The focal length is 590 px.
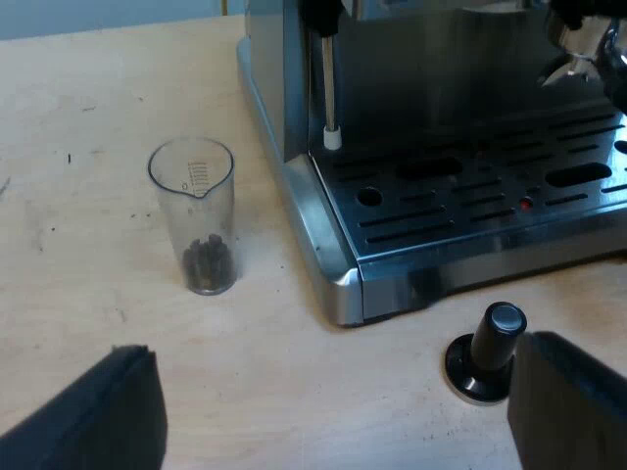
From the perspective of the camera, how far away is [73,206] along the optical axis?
484mm

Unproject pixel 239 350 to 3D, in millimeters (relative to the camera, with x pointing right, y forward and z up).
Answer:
(-56, 409, -69)

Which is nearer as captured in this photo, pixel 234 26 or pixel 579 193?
pixel 579 193

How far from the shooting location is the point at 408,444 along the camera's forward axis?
37.4cm

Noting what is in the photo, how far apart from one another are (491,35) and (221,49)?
310mm

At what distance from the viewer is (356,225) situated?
412mm

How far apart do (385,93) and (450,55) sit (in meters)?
0.053

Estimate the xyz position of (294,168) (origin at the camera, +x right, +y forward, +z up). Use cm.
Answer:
(-2.0, 45.1, 6.2)

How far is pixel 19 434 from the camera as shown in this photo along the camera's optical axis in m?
0.083

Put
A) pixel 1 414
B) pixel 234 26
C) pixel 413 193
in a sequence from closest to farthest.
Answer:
pixel 1 414, pixel 413 193, pixel 234 26

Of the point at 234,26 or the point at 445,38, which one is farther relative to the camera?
the point at 234,26

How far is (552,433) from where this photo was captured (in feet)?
0.338

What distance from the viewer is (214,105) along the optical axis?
575 millimetres

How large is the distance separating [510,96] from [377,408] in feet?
0.891

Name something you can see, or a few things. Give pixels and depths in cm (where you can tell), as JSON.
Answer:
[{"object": "measuring glass", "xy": [193, 220]}, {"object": "counter", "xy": [78, 245], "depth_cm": 45.9}, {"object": "coffee machine", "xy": [441, 166], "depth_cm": 45.9}]

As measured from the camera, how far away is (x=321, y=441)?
0.372m

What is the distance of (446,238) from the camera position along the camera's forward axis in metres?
0.409
